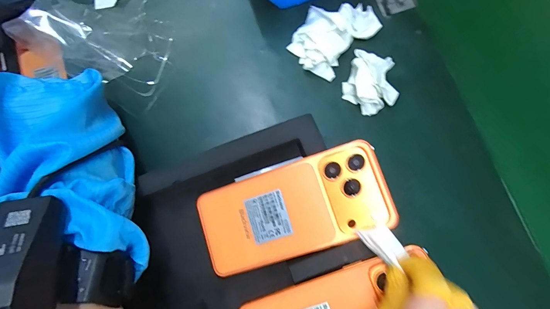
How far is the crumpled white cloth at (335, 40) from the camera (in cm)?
31.3
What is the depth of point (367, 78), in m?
0.28
